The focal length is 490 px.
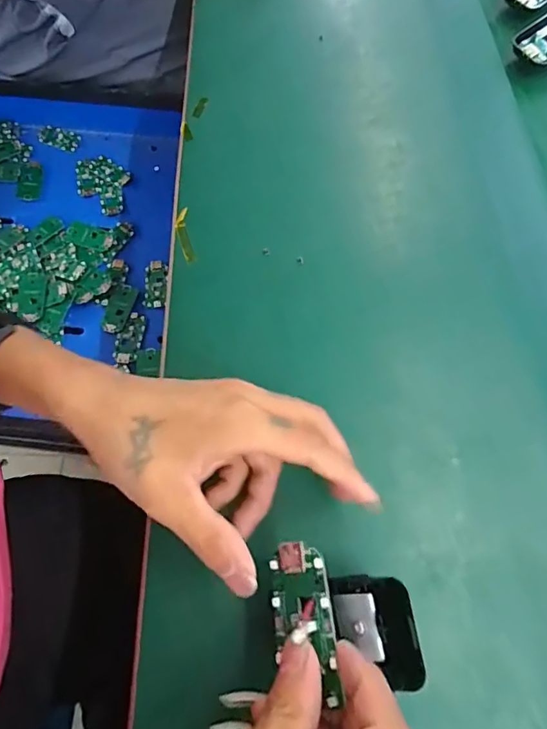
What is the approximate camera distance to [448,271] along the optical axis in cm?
37.0

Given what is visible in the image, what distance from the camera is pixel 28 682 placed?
464mm

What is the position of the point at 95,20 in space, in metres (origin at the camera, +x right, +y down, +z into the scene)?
(-0.227, -0.442, 0.514)

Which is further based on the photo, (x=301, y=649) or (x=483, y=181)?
(x=483, y=181)

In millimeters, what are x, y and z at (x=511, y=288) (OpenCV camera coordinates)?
(169, -66, 373)

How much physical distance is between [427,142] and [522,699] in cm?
36.7

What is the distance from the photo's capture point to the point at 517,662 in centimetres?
30.6

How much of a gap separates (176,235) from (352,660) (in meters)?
0.272

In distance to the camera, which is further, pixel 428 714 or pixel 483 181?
pixel 483 181

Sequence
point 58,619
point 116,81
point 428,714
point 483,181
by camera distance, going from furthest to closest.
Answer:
point 116,81 → point 58,619 → point 483,181 → point 428,714

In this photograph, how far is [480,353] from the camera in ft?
1.176

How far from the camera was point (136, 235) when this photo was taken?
0.609 m

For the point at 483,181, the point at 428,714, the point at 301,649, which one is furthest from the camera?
the point at 483,181

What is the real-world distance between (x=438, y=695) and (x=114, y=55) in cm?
69.8

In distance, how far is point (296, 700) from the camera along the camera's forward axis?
24.0cm

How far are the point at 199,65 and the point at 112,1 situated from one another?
0.782ft

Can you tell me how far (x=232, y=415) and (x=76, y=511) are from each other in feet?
1.127

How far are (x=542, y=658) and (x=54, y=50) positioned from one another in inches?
29.24

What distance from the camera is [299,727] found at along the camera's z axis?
23.5cm

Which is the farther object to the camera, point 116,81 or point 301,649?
point 116,81

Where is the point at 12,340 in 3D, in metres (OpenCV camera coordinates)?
(-0.164, -0.021, 0.289)

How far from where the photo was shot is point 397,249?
1.214 feet

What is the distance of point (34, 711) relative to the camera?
470 millimetres
